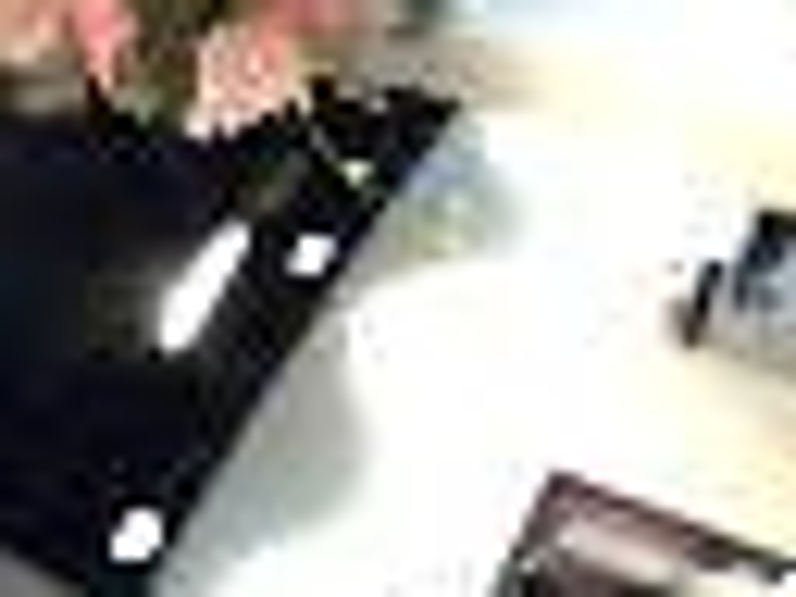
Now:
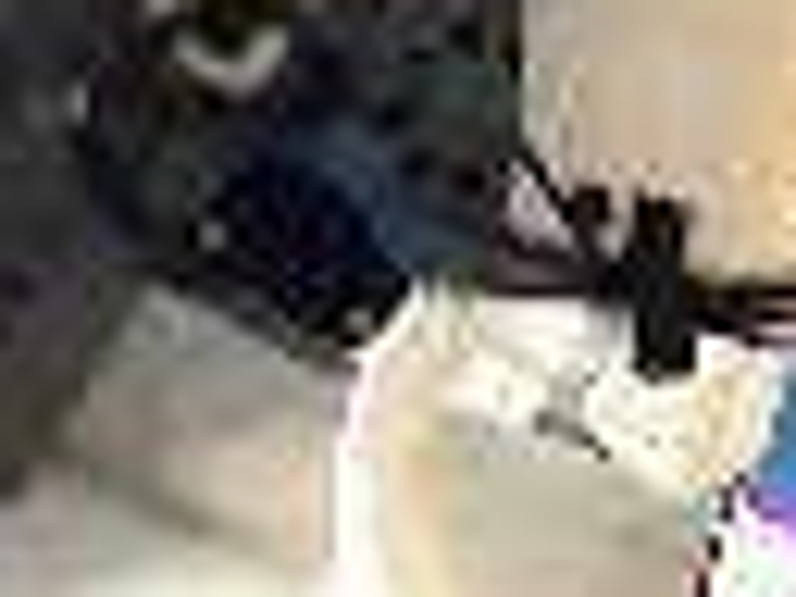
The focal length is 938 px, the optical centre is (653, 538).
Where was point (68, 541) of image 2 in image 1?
out of view
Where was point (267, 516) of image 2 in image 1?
out of view
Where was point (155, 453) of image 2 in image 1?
out of view
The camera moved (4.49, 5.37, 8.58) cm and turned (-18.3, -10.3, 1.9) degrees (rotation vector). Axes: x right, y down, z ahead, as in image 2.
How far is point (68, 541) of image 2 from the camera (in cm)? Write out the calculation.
Same point in image 1: out of view, so can't triangulate
Depth ~ 270.5 cm
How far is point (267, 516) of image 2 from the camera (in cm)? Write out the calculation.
Same point in image 1: out of view, so can't triangulate
Depth ~ 267.9 cm
